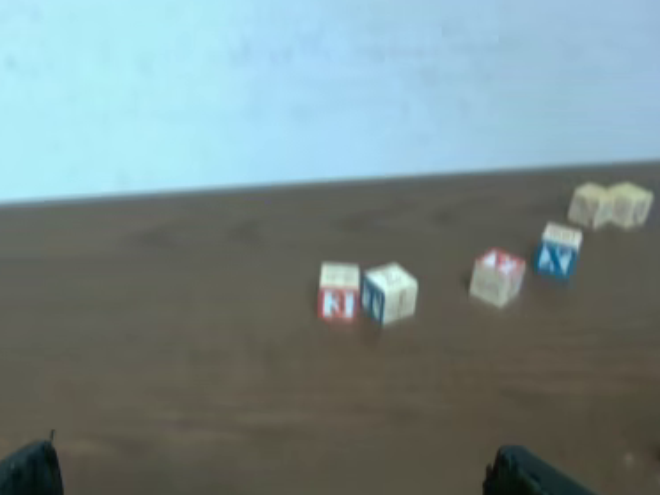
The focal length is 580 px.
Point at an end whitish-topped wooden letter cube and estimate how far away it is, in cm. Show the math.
Pixel: (339, 282)
Edge pixels: (338, 263), (338, 320)
Size in pixels = 320 − 263 = 57 px
True size ≈ 4.3 cm
Depth = focal length × true size ÷ size in pixels = 580 × 4.3 ÷ 57 = 43.8 cm
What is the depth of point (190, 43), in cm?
53.3
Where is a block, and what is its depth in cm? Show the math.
Pixel: (497, 268)
Edge pixels: (487, 300), (506, 252)
Size in pixels = √((506 − 487)² + (300 − 252)²) = 52 px
True size ≈ 4.0 cm
Depth = focal length × true size ÷ size in pixels = 580 × 4.0 ÷ 52 = 44.6 cm
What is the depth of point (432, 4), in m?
0.545
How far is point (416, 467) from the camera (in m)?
0.326
